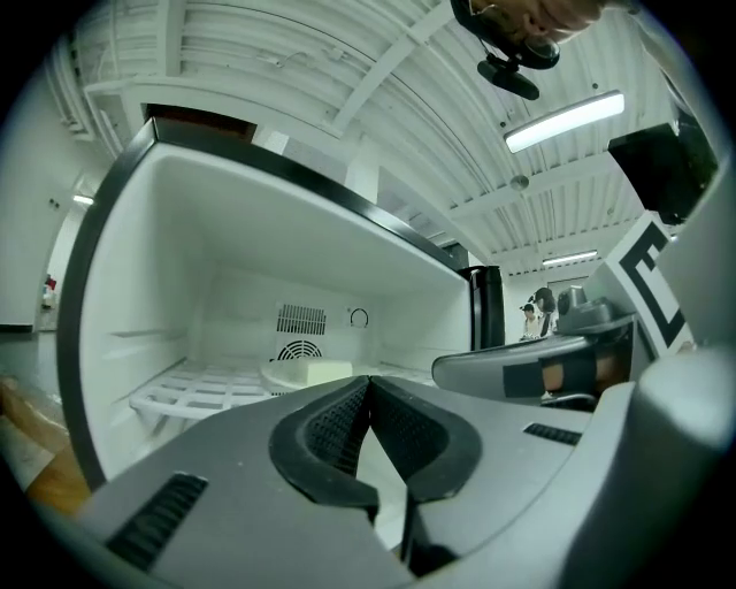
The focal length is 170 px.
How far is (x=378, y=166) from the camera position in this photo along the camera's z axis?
215.9cm

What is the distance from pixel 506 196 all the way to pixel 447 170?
122.0 centimetres

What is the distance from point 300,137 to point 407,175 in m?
1.733

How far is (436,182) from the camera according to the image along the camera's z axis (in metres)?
2.682

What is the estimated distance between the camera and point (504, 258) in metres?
4.549

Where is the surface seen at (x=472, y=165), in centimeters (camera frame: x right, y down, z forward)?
(167.0, -208.2, 218.3)

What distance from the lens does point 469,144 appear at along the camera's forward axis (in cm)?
185.2

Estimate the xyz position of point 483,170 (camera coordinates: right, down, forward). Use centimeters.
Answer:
(192.3, -206.0, 223.5)

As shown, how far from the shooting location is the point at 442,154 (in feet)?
6.978

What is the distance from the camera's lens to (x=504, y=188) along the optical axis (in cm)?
237.4

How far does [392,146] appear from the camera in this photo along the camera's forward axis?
2.112 m

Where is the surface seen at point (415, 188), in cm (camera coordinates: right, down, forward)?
(78.9, -178.0, 261.3)

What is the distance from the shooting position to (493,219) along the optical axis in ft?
10.891

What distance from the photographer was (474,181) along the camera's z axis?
249.3cm
